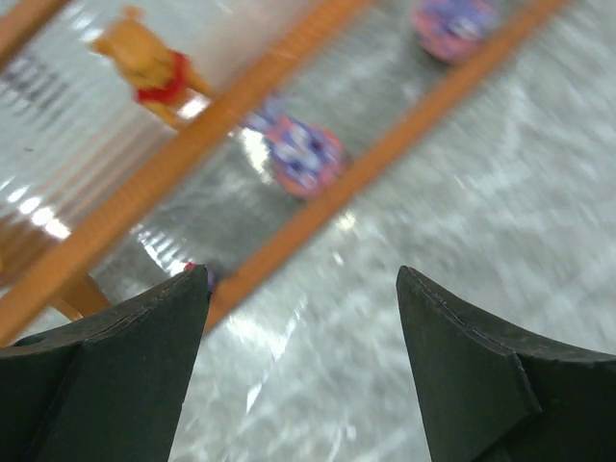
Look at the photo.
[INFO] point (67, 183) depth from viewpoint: 14.8 inches
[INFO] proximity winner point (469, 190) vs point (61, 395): Point (61, 395)
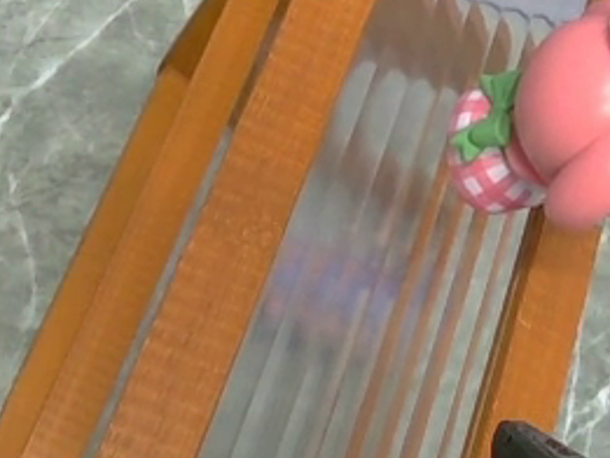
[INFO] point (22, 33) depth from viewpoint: 20.3 inches
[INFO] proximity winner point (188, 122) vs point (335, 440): Point (335, 440)
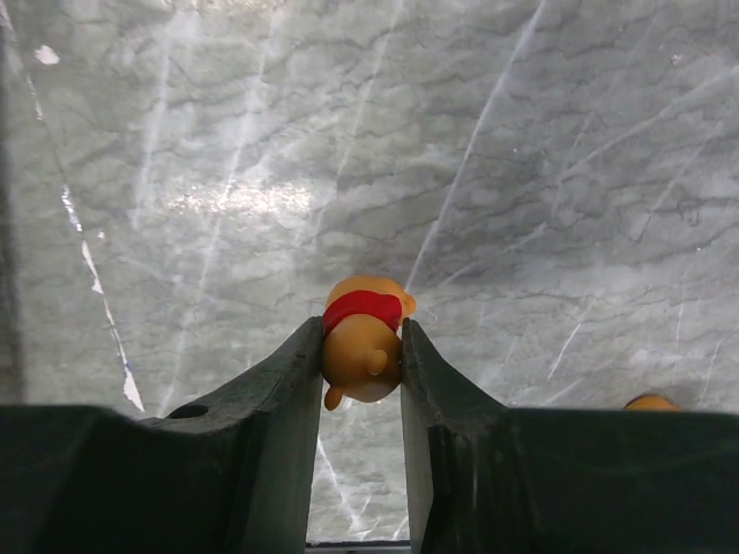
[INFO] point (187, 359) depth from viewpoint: 7.8 inches
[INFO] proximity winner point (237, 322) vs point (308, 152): Point (308, 152)
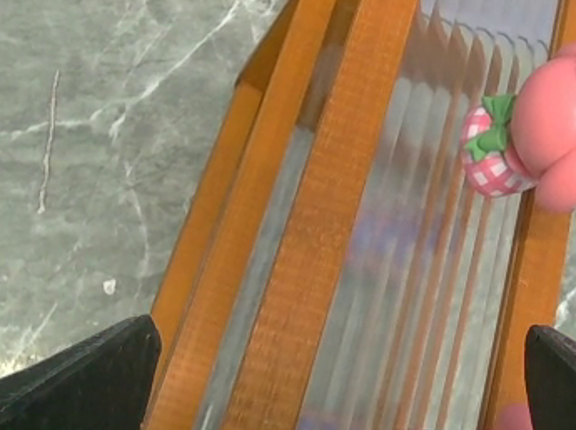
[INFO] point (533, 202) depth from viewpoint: 9.3 inches
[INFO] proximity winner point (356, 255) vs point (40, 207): Point (356, 255)
